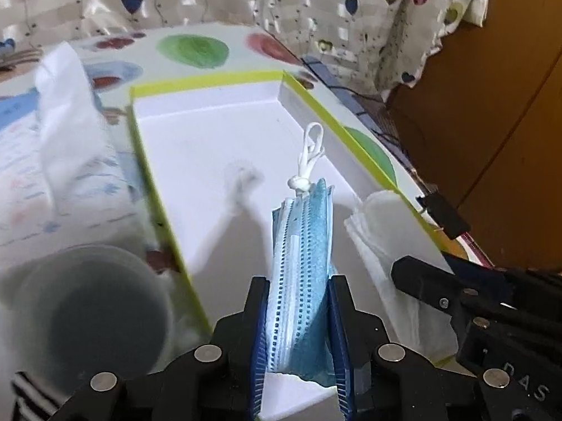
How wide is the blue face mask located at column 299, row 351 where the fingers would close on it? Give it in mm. 19 mm
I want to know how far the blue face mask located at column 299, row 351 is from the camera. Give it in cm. 10.1 cm
